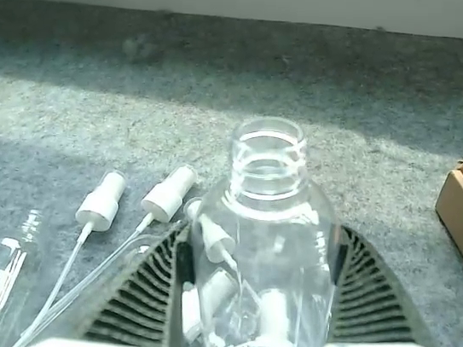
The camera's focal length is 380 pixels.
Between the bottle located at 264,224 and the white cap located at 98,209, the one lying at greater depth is the white cap.
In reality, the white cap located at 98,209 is 20 mm wide.
